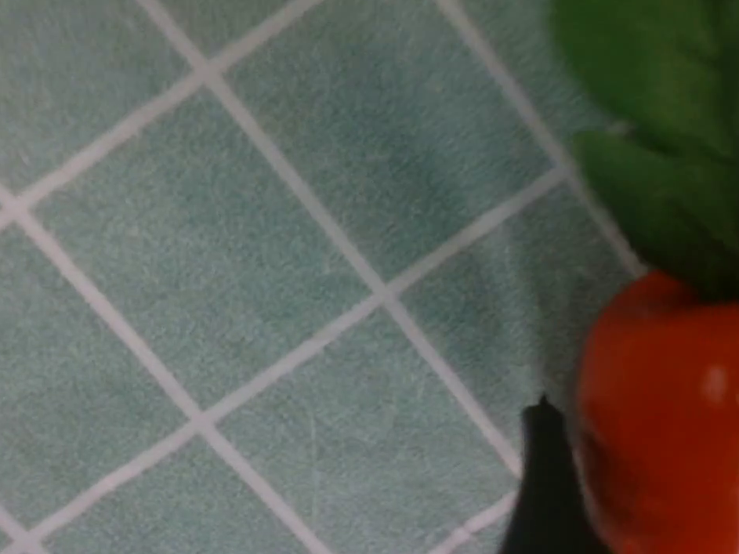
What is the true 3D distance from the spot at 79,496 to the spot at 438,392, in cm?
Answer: 6.8
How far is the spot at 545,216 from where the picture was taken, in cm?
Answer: 12.8
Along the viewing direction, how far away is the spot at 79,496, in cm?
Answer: 13.3
